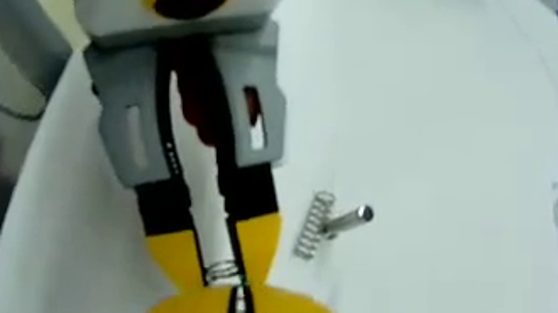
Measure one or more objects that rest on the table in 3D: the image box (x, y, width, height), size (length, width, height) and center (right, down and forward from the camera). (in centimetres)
1. metal pin: [321, 205, 53, 34], [1.2, 1.0, 5.8], [4.5, 4.8, 24.6] cm

